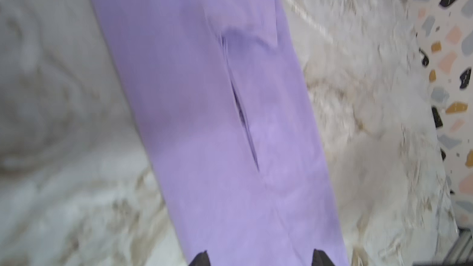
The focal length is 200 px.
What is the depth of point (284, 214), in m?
0.244
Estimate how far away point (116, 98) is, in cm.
17.1
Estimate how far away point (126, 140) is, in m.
0.172
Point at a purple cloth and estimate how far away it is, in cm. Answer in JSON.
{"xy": [192, 19], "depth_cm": 20.9}
